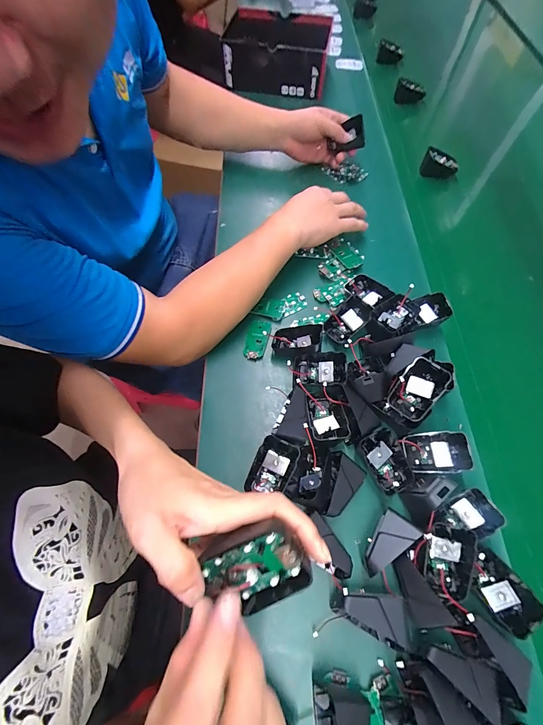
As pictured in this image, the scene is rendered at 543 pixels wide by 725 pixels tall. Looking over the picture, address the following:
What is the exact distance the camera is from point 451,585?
31.9 cm

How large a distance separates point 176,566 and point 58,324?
9.91 inches

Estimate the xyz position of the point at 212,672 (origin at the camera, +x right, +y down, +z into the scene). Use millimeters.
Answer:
(-27, 140, 143)

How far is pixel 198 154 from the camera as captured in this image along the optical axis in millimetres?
1112

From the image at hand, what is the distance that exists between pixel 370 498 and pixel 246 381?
211 mm

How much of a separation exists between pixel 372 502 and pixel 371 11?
1541 mm

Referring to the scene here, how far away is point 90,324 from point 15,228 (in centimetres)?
9.9

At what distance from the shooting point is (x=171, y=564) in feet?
0.573

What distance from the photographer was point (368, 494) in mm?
372

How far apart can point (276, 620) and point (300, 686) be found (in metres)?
0.055

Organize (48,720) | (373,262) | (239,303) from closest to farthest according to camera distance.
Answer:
(48,720) → (239,303) → (373,262)

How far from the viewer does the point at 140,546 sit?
6.97 inches

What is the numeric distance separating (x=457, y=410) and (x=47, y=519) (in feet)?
1.499

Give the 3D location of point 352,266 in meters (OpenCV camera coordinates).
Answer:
(0.132, -0.156, 0.518)

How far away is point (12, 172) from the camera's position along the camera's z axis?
0.263 metres

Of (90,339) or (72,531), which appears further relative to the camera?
(90,339)

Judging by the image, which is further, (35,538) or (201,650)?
(35,538)

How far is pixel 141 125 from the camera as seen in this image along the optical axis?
1.410 feet

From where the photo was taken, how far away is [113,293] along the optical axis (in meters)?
0.336

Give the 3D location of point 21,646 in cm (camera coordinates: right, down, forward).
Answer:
(-15.9, 18.0, 20.1)

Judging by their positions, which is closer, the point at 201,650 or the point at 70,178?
the point at 201,650

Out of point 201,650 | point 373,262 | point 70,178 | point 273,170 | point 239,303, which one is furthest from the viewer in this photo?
point 273,170

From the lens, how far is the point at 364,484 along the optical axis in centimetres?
37.5
